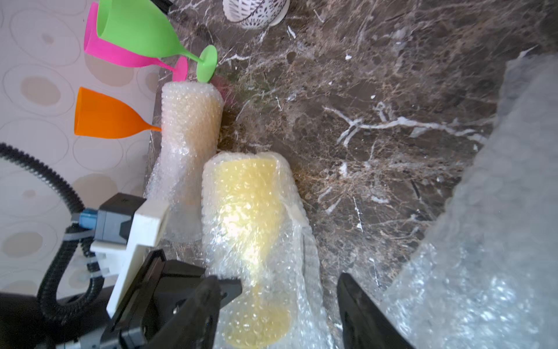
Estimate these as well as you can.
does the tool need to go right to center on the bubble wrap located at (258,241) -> no
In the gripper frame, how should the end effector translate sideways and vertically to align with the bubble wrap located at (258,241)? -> left: 0.021 m, down: 0.063 m
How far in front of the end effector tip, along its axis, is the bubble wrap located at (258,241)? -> ~0.090 m
